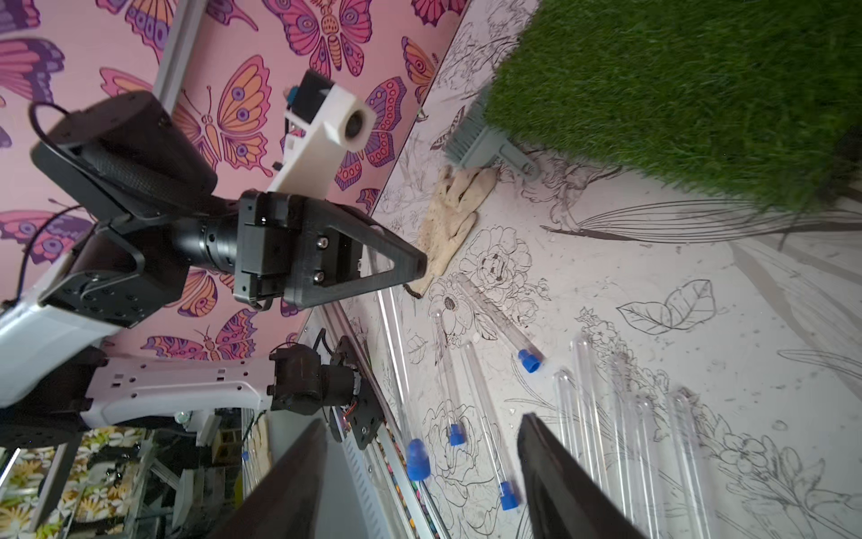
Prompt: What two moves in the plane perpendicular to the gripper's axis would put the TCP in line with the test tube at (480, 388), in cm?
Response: Right: 6.5 cm and down: 19.5 cm

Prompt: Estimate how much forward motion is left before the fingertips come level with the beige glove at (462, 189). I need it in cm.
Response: 38.1 cm

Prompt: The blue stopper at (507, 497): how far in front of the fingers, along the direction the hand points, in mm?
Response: 107 mm

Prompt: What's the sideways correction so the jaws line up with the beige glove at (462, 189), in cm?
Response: Right: 5.3 cm

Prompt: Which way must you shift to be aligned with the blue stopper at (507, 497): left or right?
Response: Right

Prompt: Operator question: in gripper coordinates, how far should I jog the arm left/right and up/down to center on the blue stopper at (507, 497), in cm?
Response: Right: 8.0 cm and down: 23.2 cm

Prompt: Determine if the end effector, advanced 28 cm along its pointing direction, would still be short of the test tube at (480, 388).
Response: No

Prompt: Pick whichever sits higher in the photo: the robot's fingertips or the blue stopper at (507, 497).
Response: The robot's fingertips

